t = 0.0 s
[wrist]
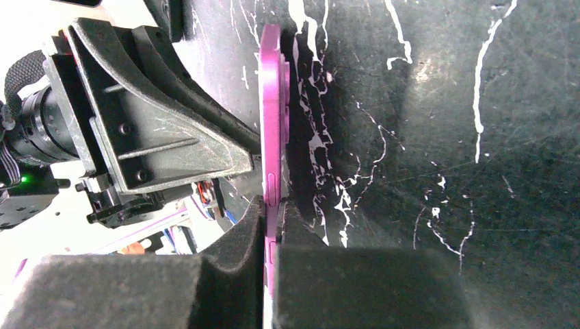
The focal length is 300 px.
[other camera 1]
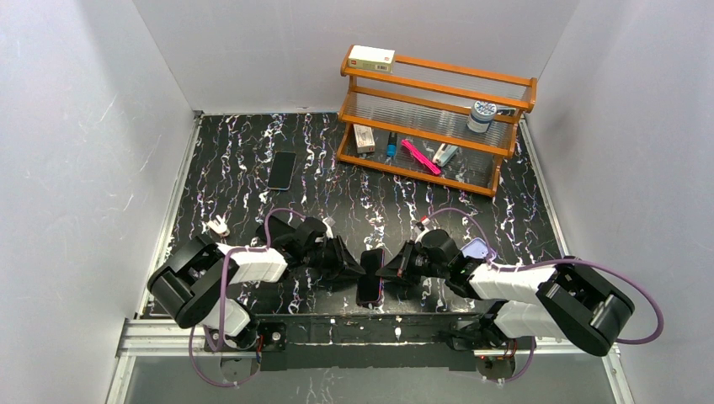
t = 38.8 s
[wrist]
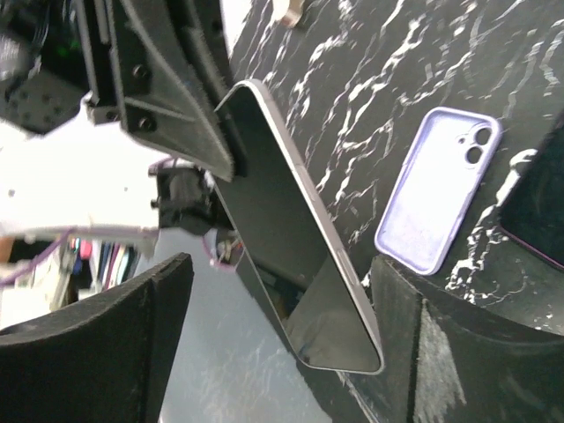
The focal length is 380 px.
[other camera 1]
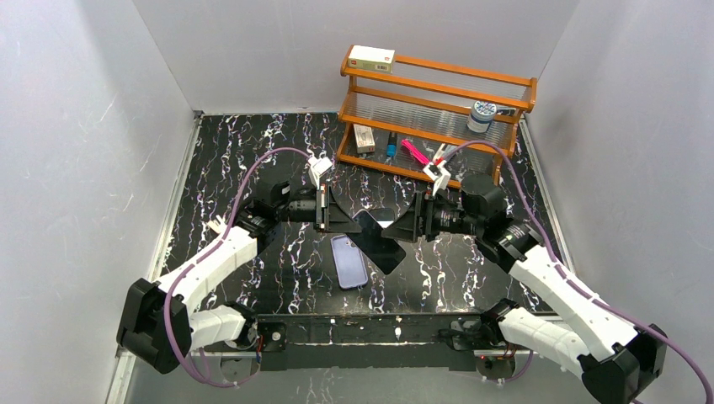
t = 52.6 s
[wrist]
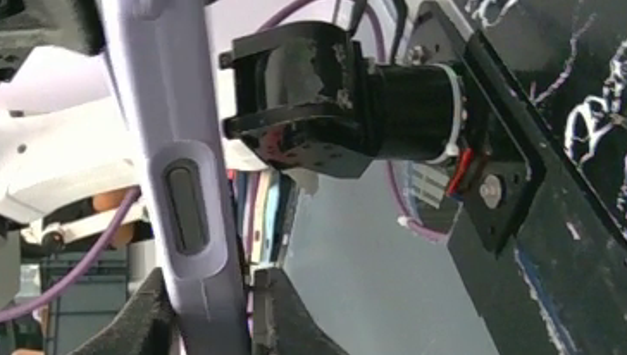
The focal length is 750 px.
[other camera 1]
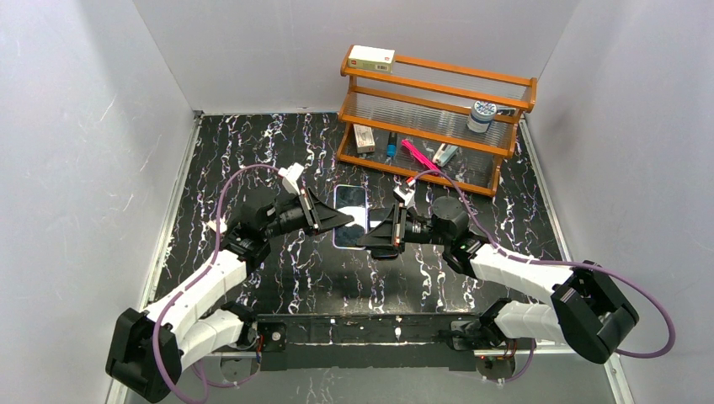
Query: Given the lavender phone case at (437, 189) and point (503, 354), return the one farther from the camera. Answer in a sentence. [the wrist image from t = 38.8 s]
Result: The lavender phone case at (437, 189) sits farther back.
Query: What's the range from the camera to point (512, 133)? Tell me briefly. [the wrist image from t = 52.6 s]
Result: Roughly 43.2 centimeters from the viewpoint.
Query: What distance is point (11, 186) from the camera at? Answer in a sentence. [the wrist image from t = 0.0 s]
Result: The camera is 22.0 centimeters from point (11, 186).
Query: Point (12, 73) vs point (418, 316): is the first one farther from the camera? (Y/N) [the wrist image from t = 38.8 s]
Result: Y.
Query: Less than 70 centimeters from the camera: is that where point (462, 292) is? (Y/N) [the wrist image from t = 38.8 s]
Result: Y.
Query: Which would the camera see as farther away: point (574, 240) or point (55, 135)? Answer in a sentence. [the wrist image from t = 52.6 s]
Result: The farther one is point (55, 135).
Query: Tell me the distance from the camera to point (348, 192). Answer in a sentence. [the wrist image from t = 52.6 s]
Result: It's roughly 73.7 centimeters from the lens.
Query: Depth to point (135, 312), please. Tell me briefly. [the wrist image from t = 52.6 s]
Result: 11.1 centimeters or so.
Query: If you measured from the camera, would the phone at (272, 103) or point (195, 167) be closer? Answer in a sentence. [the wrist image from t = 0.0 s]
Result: Pretty sure it's the phone at (272, 103).
